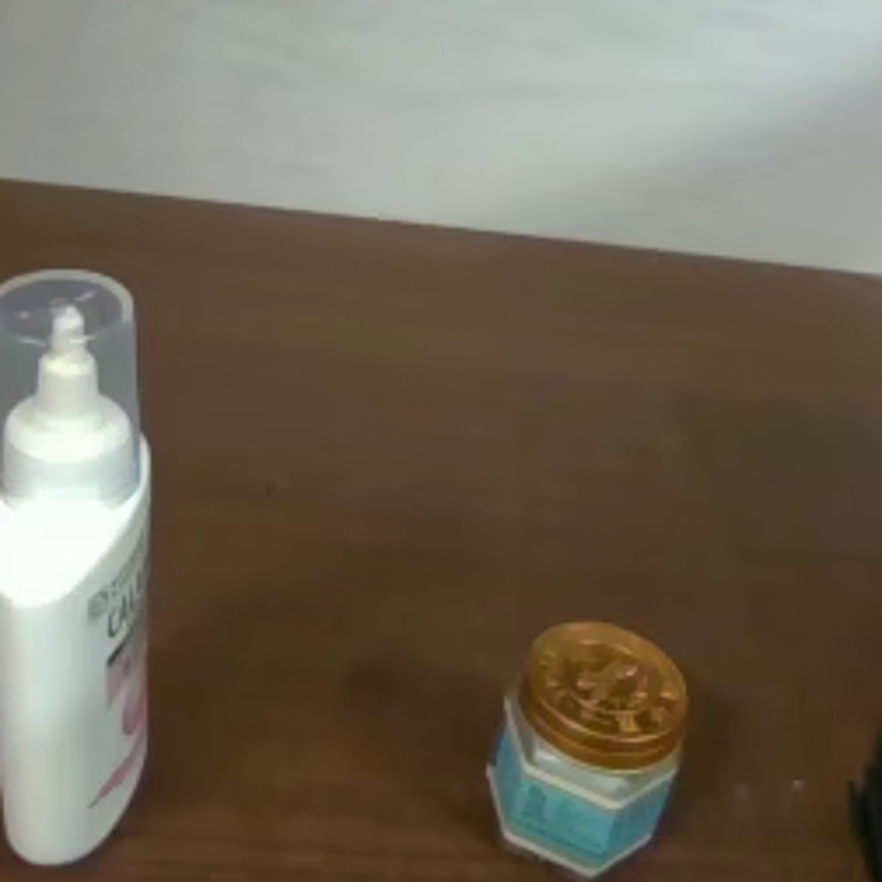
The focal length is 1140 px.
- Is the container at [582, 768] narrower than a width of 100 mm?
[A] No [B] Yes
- [B] Yes
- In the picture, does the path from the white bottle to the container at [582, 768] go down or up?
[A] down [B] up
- [A] down
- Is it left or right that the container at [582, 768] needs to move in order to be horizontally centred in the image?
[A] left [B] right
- [A] left
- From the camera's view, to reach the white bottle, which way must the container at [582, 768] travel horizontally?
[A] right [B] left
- [B] left
